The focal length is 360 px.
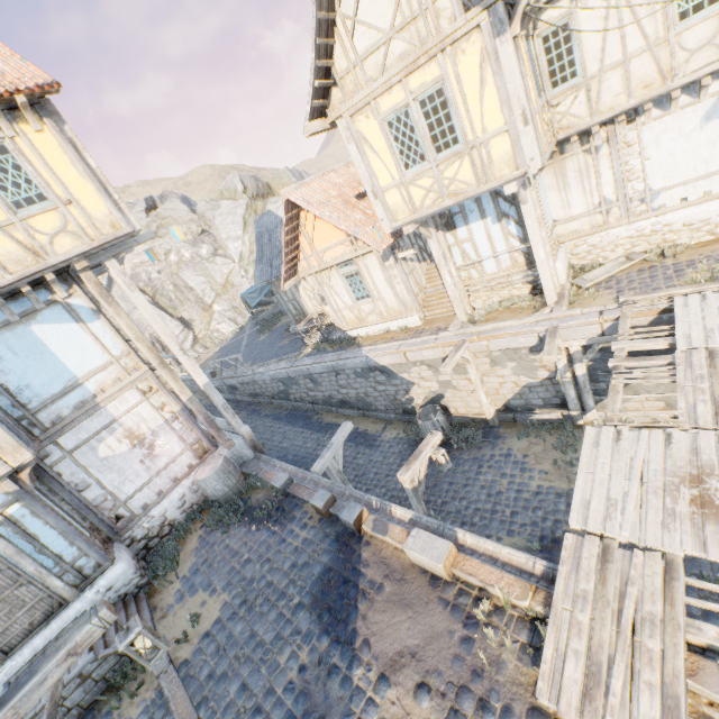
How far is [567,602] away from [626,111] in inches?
430

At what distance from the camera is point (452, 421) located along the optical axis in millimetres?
13031

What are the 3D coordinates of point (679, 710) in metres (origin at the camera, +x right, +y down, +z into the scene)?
(2.94, 3.23, 3.30)

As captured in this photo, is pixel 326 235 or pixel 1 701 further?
pixel 326 235

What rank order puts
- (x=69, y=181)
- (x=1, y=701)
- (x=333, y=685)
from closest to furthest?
(x=1, y=701), (x=333, y=685), (x=69, y=181)

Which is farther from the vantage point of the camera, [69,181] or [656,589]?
[69,181]

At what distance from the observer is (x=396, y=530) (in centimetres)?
646

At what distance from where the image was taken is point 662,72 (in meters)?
8.15

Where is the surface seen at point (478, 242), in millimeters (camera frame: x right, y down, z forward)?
(3735, -3699, 11328)

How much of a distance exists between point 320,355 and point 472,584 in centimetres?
1164

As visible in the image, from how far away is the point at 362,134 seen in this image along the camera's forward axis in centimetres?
895

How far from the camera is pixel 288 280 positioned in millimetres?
14680

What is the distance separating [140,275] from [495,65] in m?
45.0

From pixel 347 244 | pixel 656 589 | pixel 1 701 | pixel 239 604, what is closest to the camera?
pixel 1 701

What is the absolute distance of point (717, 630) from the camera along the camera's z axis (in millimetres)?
3654

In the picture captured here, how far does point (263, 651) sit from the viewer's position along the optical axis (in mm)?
5898

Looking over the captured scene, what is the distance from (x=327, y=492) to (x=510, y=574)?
392 cm

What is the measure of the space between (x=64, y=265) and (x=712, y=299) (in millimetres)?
13971

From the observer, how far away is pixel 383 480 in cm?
1248

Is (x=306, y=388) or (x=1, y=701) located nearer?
(x=1, y=701)

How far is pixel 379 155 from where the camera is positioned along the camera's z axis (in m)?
9.06

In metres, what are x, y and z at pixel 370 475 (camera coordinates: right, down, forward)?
(0.38, 4.17, 12.89)

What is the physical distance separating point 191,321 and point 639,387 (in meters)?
42.7
